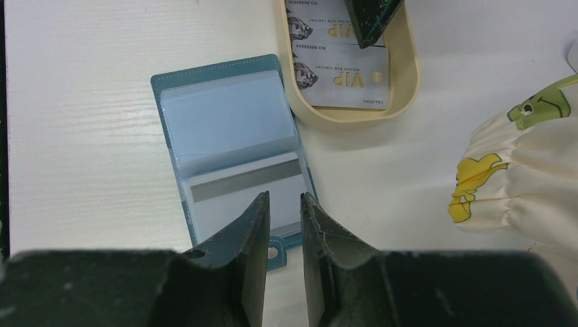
Please state where the thin pale card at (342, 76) is relative to the camera as three numbers (x, y, z) in cm, using axes x right, y down, z forward. (4.7, -7.5, 25.2)
